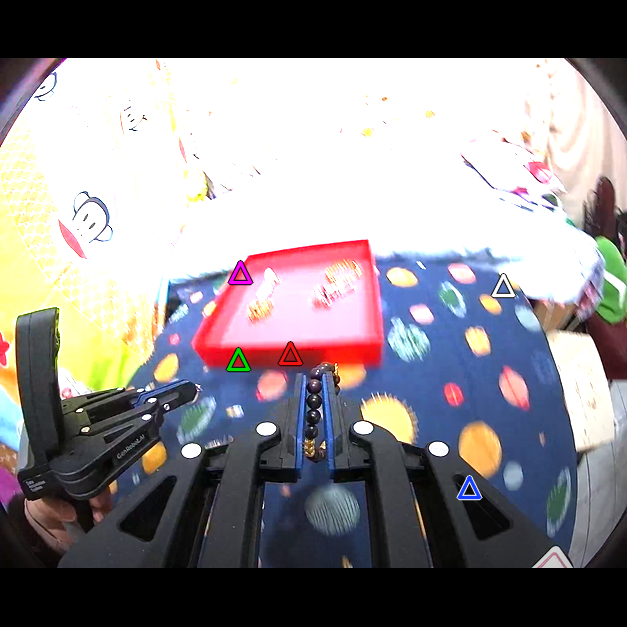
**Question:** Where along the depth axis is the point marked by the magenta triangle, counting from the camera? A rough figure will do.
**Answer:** 428 millimetres.

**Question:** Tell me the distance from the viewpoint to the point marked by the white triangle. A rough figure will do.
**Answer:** 323 millimetres.

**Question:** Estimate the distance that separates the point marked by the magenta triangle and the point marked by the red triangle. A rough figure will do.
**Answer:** 230 millimetres.

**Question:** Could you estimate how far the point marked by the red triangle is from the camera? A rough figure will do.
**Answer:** 270 millimetres.

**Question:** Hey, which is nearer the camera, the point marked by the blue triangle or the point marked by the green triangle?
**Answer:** The point marked by the blue triangle.

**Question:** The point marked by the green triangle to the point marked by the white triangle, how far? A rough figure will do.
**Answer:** 437 millimetres.

